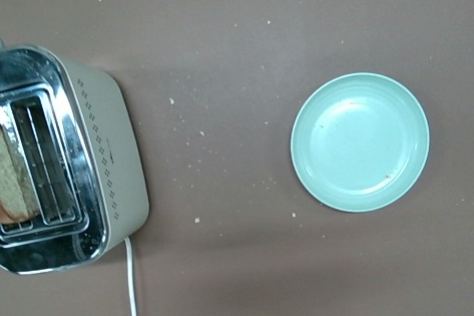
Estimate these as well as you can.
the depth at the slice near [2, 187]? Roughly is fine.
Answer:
Around 0.39 meters.
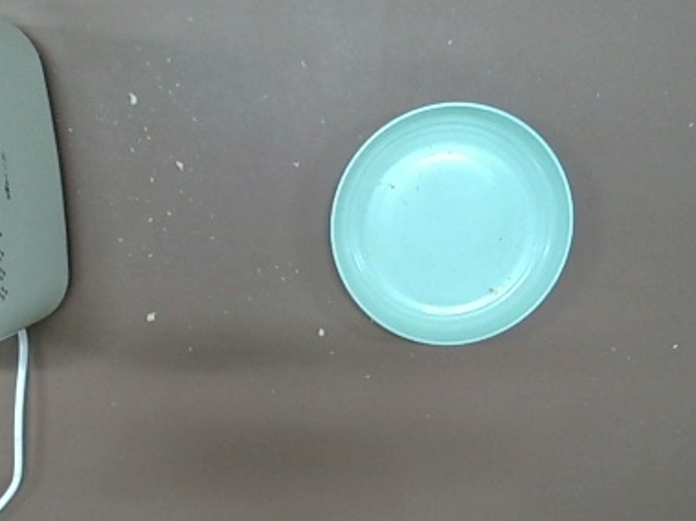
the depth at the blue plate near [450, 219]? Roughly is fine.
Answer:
Around 0.60 meters.
